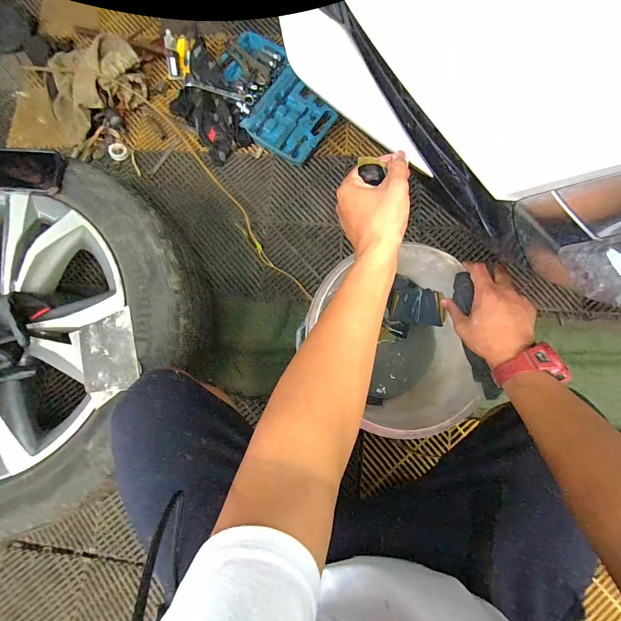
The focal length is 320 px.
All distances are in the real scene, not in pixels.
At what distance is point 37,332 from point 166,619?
23.95 inches

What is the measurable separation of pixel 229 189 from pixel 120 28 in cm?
63.1

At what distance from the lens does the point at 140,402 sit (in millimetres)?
411

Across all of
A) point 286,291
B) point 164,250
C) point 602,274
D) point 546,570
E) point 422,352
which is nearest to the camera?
point 602,274

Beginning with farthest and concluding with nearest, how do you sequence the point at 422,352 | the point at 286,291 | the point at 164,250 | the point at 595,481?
the point at 286,291 → the point at 422,352 → the point at 164,250 → the point at 595,481

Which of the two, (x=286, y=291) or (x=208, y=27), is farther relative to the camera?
(x=208, y=27)

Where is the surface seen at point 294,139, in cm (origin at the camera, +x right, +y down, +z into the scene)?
(-4.3, -46.0, 85.7)

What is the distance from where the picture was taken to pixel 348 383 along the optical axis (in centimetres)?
29.2

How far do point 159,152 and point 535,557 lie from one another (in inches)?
44.61

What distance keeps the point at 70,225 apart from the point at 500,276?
0.750 m

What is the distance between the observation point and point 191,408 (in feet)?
1.390

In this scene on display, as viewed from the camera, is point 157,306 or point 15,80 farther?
point 15,80

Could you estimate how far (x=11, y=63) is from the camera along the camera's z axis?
94.6 cm

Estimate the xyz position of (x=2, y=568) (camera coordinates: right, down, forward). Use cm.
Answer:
(-70.3, 58.9, 72.8)

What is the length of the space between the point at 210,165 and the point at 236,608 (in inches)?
36.40

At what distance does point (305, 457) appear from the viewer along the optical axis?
0.255 m

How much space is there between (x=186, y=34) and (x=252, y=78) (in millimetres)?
274

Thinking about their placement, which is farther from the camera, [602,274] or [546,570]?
[546,570]

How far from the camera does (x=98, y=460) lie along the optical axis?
0.528 metres

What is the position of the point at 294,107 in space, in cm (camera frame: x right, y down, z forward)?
(-4.4, -55.5, 87.1)

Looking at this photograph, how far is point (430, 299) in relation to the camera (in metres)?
0.617

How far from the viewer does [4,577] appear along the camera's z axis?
727 mm

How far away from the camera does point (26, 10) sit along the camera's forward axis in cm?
92.7
